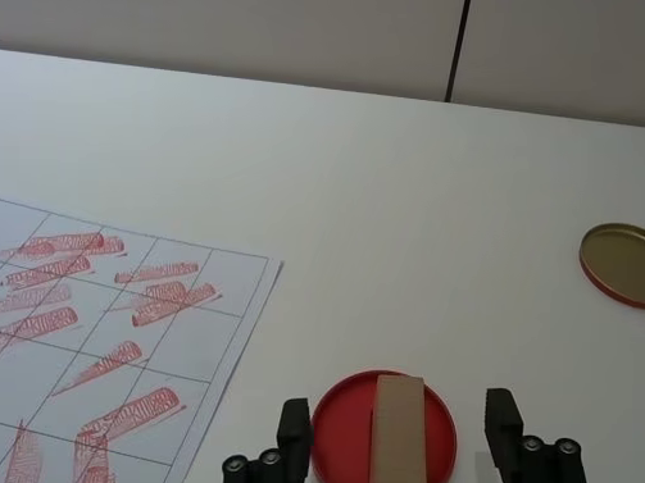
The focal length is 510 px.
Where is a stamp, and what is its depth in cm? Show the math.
Location: (398, 455)
Edges: (372, 444), (424, 447)
Size in the image = sqrt((424 - 372)^2 + (447 - 444)^2) = 52 px
Physical size: about 1.9 cm
Depth = focal length * physical size / size in the image = 510 * 1.9 / 52 = 18.6 cm
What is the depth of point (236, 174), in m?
0.325
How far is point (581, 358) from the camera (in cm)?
26.7
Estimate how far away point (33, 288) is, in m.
0.255
